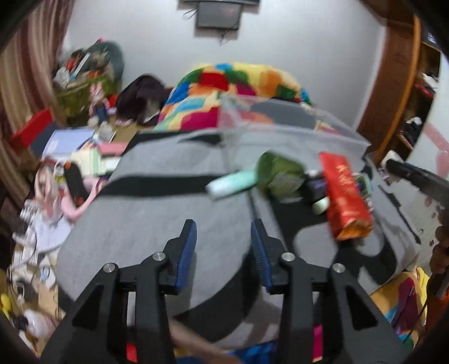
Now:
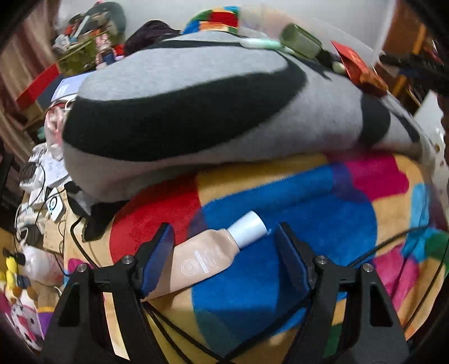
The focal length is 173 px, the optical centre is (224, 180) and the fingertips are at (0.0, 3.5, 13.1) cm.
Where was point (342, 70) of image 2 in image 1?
[323, 209]
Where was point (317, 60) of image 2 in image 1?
[299, 194]
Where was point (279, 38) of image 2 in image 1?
[256, 166]
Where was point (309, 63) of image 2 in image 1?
[286, 210]
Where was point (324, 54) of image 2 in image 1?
[308, 185]
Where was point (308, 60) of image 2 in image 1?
[287, 199]
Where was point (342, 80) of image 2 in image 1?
[318, 239]
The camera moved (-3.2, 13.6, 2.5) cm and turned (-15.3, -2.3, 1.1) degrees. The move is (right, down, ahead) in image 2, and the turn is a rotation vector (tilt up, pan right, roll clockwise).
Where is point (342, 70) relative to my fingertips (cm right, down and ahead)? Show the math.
Same point in image 1: (323, 209)
Lens distortion: too large to triangulate
Depth by eye ≈ 15.5 cm
Right of the camera ≈ 15.9 cm
Down from the camera ≈ -14.9 cm
Offset = (right, down, depth) − fingertips = (15.9, -14.9, 15.5) − (0.0, 3.5, 13.1) = (15.9, -18.4, 2.4) cm
Between the fingers? no
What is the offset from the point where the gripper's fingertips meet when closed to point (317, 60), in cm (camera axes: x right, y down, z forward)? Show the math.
Same point in image 1: (299, 194)
Lens distortion: too large to triangulate
Depth by eye ≈ 17.8 cm
Right of the camera ≈ 13.6 cm
Down from the camera ≈ -17.6 cm
Offset = (right, down, depth) − fingertips = (13.6, -17.6, 17.8) − (0.0, 3.5, 13.1) = (13.6, -21.1, 4.7) cm
Between the fingers? no
